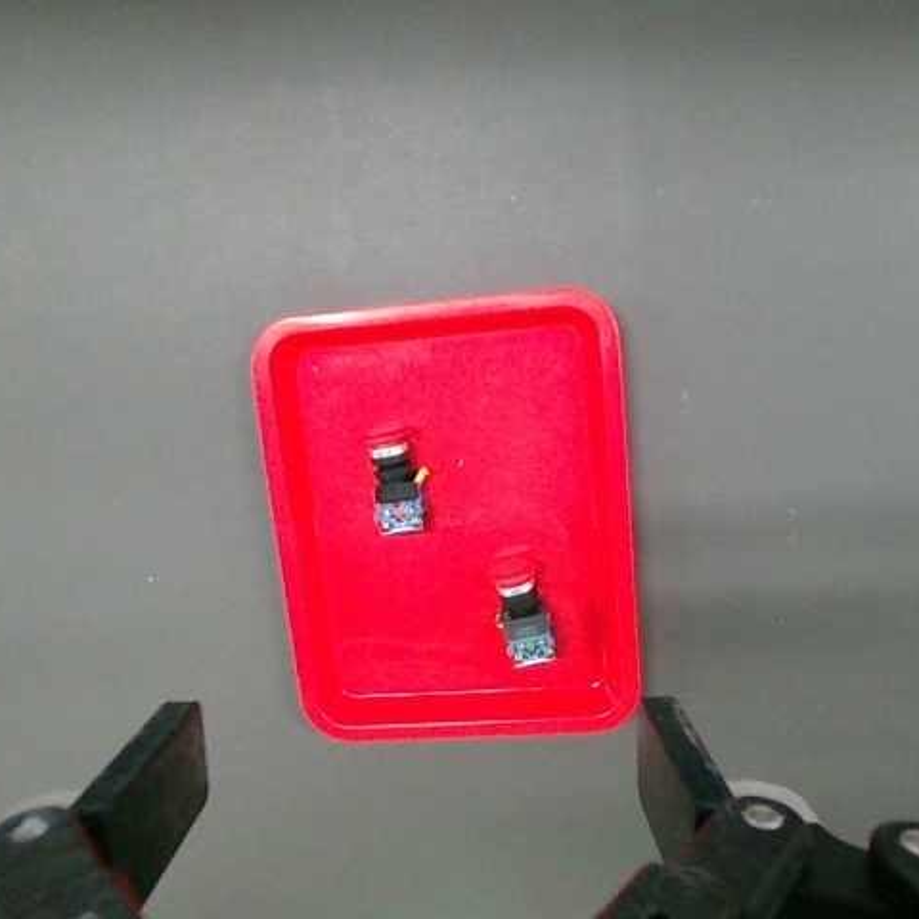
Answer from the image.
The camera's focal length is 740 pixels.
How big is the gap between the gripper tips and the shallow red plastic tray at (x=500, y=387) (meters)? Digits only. 0.405
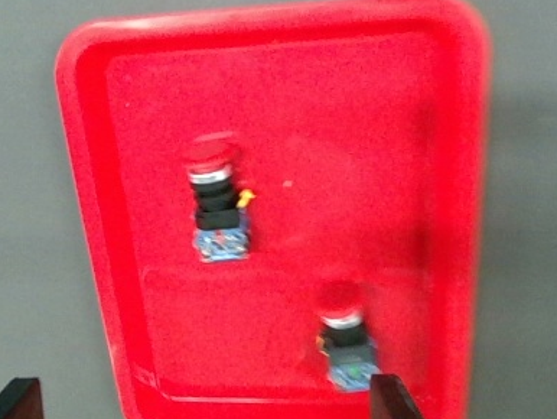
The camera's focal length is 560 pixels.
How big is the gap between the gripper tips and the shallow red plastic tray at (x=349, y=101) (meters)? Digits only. 0.248
